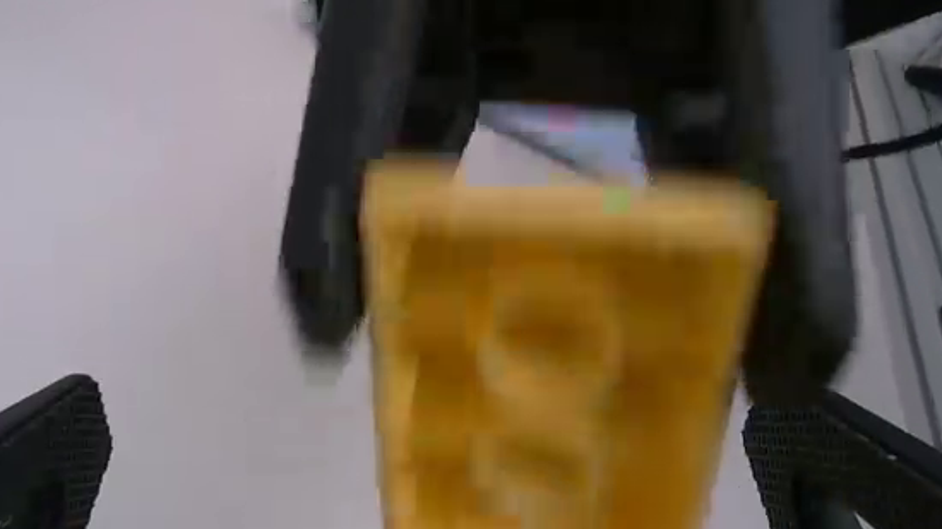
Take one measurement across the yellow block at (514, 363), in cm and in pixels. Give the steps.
Real size: about 3.1 cm
Edge pixels: (374, 363), (737, 363)
Apparent size = 737 - 374 = 363 px
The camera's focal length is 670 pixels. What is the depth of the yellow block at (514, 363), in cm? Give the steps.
Depth = focal length * real size / apparent size = 670 * 3.1 / 363 = 5.7 cm
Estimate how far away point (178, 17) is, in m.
0.479
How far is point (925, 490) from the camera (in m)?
0.063
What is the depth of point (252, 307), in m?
0.342
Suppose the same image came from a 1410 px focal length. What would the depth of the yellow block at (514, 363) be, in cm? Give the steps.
Depth = focal length * real size / apparent size = 1410 * 3.1 / 363 = 12.0 cm
